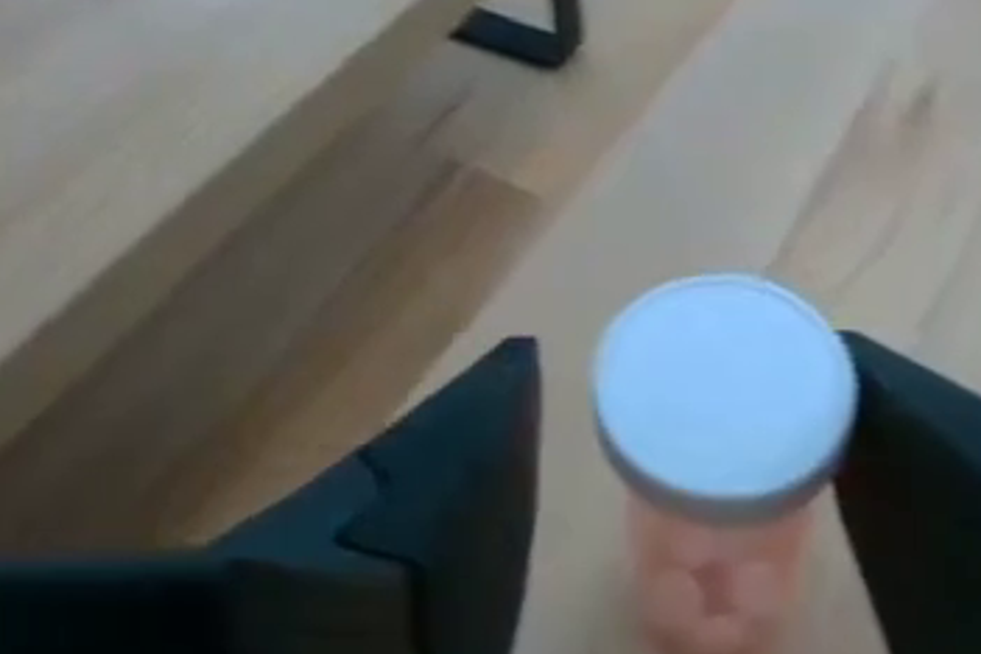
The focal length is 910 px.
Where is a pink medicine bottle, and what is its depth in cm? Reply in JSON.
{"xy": [728, 392], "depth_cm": 8.9}
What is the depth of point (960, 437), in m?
0.076
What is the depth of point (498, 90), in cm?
21.7
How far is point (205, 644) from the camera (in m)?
0.036
